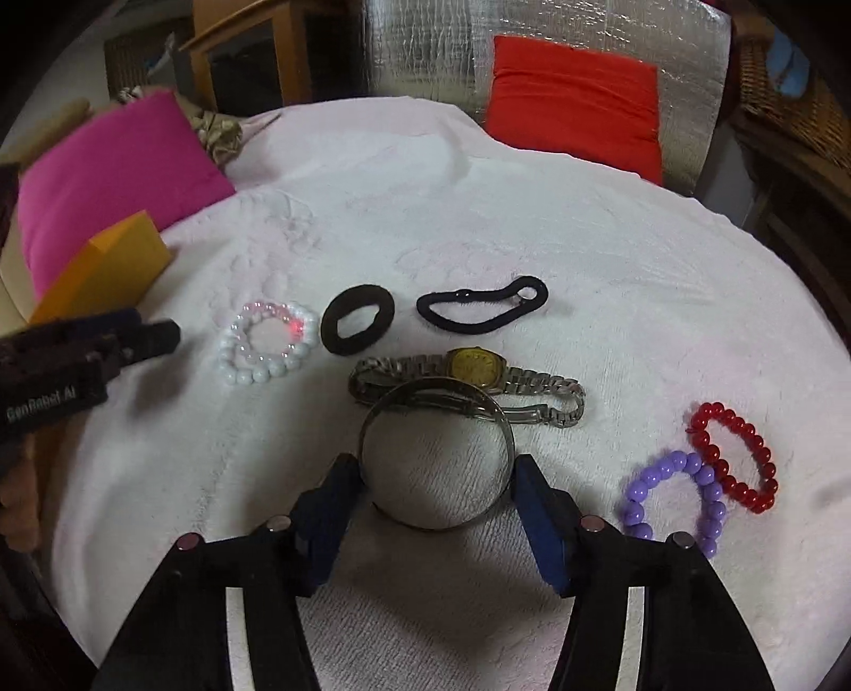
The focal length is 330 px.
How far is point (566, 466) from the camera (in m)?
0.118
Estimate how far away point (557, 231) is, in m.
0.221
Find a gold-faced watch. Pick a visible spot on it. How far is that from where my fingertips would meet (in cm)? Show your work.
Where the fingertips would meet: pixel (432, 464), depth ≈ 12.9 cm
Gold-faced watch: pixel (480, 368), depth ≈ 14.3 cm
Forward = object depth − fingertip depth = 14.3 − 12.9 = 1.4 cm
Right of the fingertips ≈ 2.1 cm
Down from the fingertips ≈ -3.9 cm
Distance = √(forward² + right² + down²) = √(1.4² + 2.1² + (-3.9)²) = 4.6 cm
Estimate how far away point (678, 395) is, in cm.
13.1
